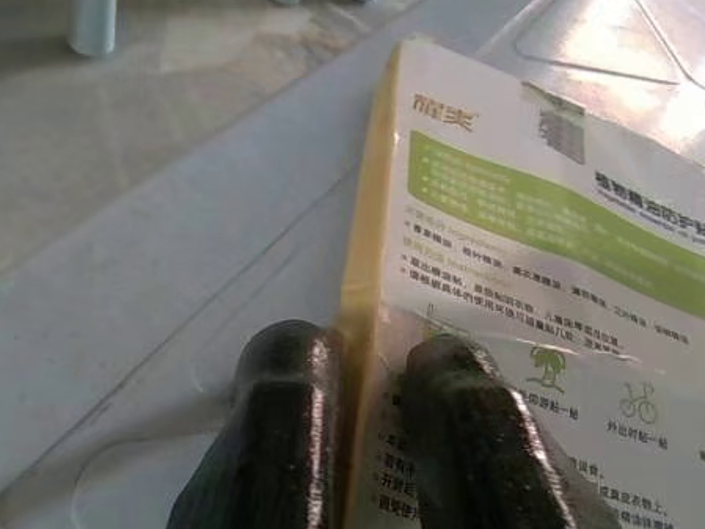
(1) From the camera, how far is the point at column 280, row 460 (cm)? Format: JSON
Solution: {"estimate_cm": 6.2}
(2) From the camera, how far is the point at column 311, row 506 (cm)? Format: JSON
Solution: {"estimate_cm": 6.0}
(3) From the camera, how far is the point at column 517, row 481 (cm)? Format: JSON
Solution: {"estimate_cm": 6.3}
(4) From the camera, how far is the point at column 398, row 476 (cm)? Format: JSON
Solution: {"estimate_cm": 9.2}
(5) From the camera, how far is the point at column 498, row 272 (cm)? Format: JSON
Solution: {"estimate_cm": 12.5}
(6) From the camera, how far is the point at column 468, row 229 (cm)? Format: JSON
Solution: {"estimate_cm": 12.8}
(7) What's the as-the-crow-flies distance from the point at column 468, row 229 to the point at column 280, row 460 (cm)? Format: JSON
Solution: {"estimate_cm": 7.7}
